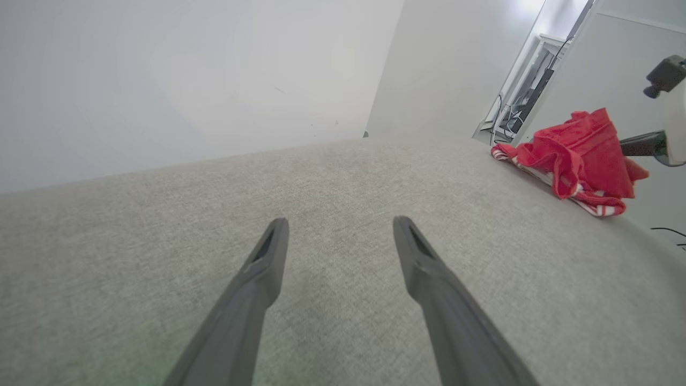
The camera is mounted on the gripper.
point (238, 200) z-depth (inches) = 7.4
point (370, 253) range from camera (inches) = 6.4
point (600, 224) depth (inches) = 11.1
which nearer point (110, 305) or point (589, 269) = point (110, 305)
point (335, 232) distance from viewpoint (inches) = 6.8
